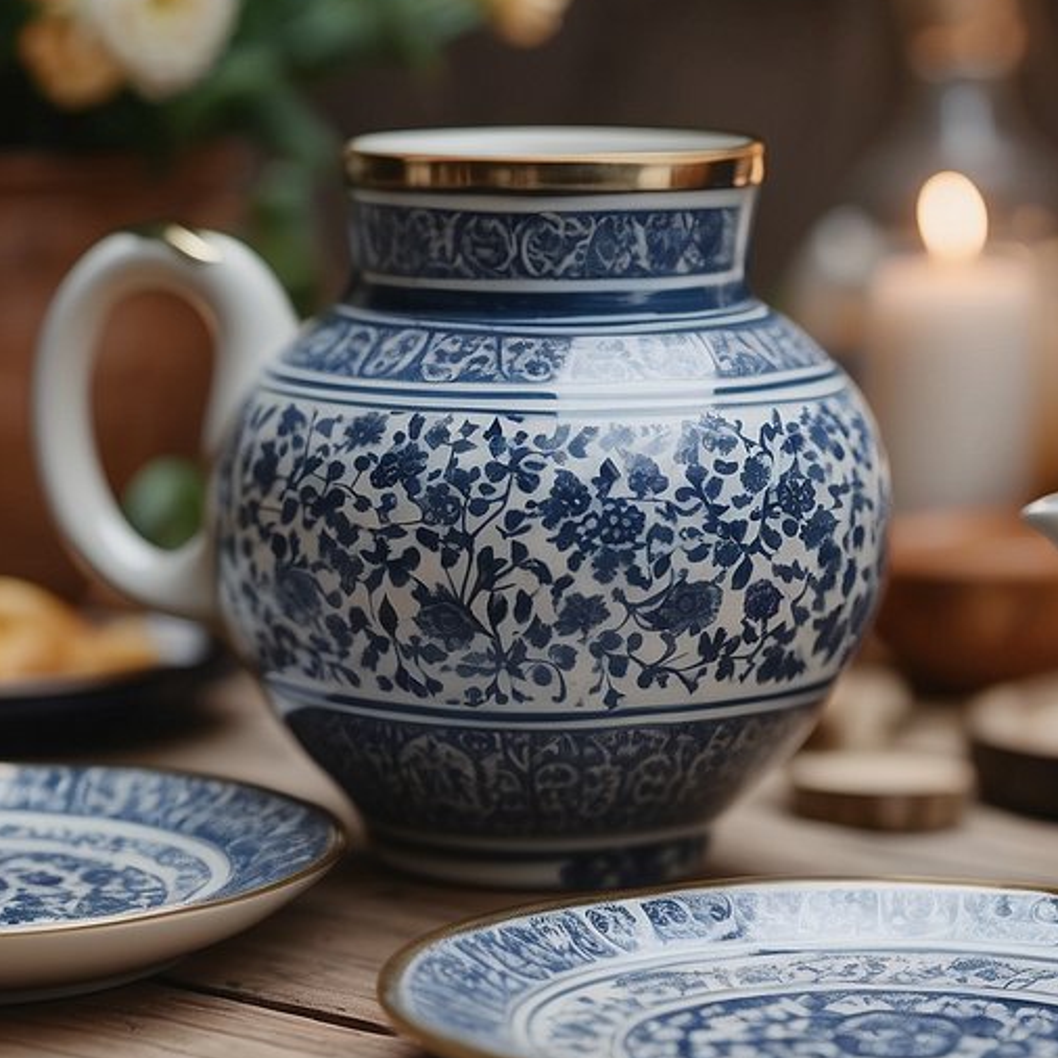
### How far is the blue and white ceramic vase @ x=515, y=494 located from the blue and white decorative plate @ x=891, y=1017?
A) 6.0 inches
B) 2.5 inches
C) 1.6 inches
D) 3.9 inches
A

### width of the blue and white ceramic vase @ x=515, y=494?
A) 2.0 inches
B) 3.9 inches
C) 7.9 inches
C

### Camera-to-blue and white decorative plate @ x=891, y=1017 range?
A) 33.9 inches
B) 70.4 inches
A

